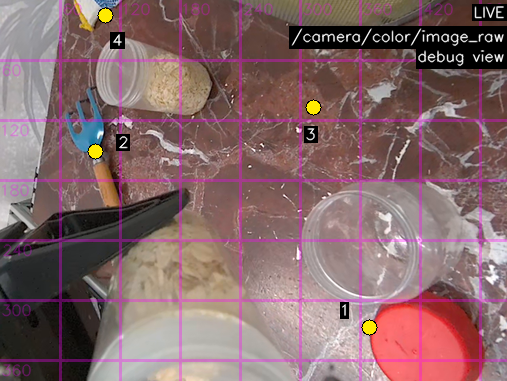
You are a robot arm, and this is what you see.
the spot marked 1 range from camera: 39 centimetres
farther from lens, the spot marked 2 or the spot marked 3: the spot marked 2
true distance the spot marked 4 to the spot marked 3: 37 centimetres
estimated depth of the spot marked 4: 57 centimetres
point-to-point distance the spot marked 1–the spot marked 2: 41 centimetres
